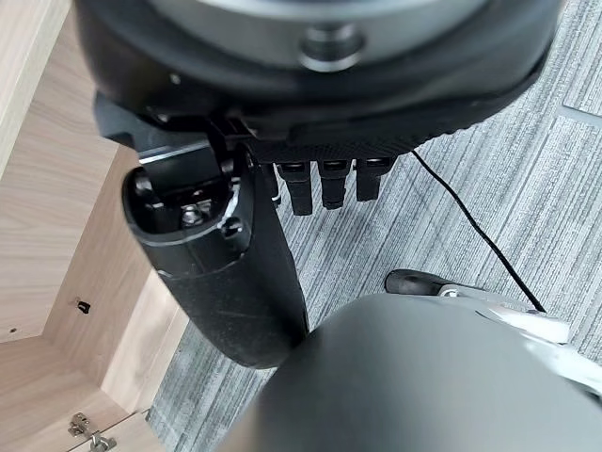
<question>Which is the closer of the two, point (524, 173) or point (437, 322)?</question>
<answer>Point (437, 322).</answer>
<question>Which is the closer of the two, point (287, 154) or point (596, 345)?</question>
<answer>Point (287, 154).</answer>
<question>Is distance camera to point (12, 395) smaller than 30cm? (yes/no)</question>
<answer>No.</answer>
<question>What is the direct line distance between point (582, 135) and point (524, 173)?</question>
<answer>~11.6cm.</answer>
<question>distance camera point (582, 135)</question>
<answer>~50.3cm.</answer>
